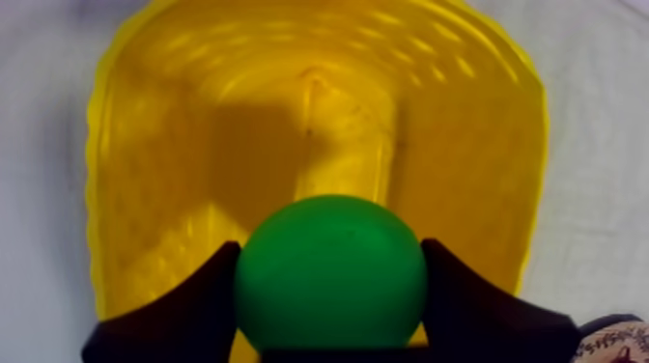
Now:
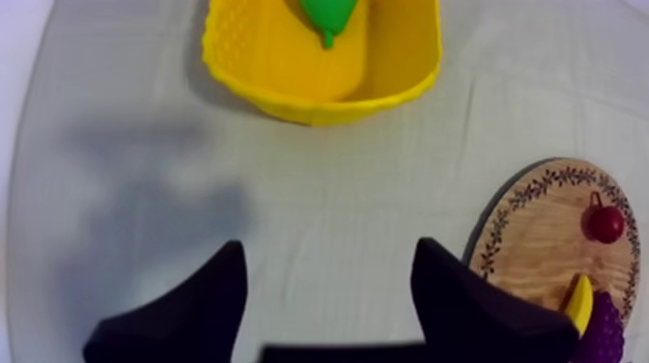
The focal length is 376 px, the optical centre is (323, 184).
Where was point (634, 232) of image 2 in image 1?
out of view
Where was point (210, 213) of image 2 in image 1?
out of view
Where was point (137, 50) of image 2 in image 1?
[43, 215]
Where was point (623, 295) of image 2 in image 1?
out of view
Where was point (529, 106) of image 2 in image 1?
[593, 268]
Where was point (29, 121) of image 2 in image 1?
out of view
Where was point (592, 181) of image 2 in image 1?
[630, 338]
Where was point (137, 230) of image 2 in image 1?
out of view
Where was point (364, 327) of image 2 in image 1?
out of view
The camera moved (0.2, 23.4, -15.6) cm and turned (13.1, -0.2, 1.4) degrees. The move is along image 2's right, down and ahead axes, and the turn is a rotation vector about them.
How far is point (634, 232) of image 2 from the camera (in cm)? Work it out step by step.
Same point in image 1: out of view, so can't triangulate
Depth ≈ 39.9 cm
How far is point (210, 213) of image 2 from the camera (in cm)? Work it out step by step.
Same point in image 1: out of view, so can't triangulate
Depth ≈ 37.1 cm
